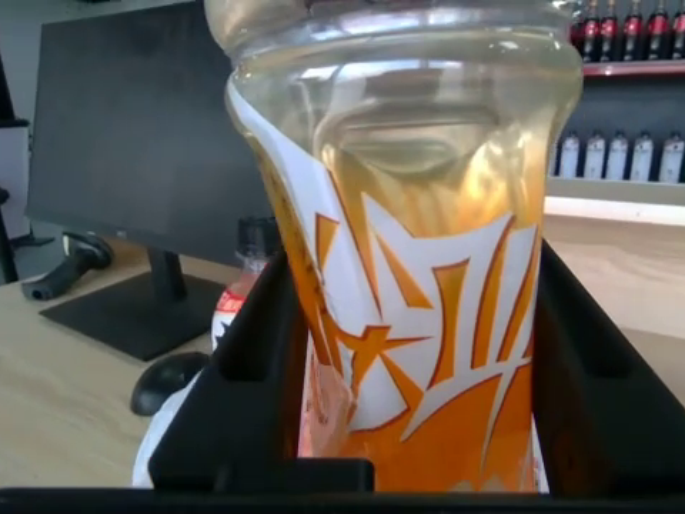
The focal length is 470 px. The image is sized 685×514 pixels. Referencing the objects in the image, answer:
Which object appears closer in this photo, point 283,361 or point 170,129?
point 283,361

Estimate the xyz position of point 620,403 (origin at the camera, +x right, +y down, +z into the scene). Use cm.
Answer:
(4.3, 2.3, 6.9)

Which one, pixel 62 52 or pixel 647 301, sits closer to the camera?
pixel 647 301

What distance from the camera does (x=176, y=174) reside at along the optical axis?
0.532 metres

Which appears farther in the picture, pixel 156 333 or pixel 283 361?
pixel 156 333

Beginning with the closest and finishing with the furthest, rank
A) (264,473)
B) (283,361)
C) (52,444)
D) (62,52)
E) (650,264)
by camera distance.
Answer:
(264,473)
(283,361)
(52,444)
(650,264)
(62,52)

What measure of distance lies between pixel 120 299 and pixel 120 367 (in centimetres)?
17.1

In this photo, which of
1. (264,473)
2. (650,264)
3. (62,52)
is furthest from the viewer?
(62,52)

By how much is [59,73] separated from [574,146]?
1.696 metres

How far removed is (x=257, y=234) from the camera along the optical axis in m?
0.228

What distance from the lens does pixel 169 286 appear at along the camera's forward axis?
62.9 centimetres

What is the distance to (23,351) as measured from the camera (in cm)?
56.3

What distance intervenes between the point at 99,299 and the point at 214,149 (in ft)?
1.043

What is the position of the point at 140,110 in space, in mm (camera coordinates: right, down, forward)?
(-236, -172, 565)

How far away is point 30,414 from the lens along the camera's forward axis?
1.476 feet

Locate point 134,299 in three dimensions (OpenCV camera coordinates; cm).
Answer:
(-28.1, 5.7, 65.8)

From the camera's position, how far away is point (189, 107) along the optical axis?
515mm

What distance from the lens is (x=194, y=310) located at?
61.2cm

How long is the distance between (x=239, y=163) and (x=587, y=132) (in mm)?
1783

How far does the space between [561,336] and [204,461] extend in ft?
0.207

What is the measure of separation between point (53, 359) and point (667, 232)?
68.7cm

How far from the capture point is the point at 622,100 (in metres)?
1.723

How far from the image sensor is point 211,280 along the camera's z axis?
0.713 metres
